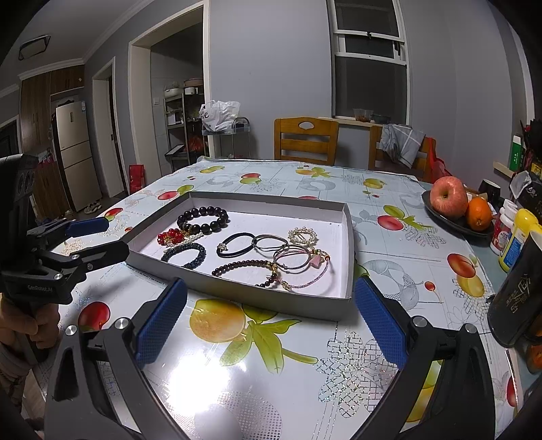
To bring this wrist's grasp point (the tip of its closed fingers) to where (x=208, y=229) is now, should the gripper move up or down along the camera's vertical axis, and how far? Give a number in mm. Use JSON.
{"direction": "up", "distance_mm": 25}

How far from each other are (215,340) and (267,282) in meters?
0.08

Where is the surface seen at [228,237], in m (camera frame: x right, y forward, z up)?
(-0.057, 0.297, -0.023)

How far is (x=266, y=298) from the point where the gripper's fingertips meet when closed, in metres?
0.06

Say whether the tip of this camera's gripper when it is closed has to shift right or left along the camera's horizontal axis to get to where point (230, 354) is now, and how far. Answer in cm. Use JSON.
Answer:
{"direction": "left", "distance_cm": 3.3}

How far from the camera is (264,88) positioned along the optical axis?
1.22 m

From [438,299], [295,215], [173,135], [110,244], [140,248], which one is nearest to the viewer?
[110,244]

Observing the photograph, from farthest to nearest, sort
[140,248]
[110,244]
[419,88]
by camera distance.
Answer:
[419,88] → [140,248] → [110,244]

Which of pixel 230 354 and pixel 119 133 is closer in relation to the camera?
pixel 230 354

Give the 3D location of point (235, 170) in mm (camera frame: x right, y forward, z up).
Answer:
(-100, 619, 157)

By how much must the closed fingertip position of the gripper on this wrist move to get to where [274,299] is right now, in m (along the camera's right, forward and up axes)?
(0.004, 0.046, -0.032)

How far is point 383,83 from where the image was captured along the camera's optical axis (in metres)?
1.00

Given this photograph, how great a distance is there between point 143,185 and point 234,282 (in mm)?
2453

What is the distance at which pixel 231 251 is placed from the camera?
10.71 inches

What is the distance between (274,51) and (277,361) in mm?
1554

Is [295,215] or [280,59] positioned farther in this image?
[280,59]

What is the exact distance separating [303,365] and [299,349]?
1.7 centimetres

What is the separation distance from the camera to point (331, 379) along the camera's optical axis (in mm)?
124

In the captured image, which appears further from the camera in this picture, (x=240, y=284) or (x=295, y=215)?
(x=295, y=215)

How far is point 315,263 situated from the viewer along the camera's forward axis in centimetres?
23.9

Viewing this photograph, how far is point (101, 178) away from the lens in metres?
2.51

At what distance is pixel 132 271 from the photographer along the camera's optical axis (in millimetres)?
236

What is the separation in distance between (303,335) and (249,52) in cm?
161.1

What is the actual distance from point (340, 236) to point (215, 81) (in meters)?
1.57

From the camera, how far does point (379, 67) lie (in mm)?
949

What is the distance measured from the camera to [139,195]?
489mm

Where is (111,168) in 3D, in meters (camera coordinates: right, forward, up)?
(-2.526, 2.584, 0.867)
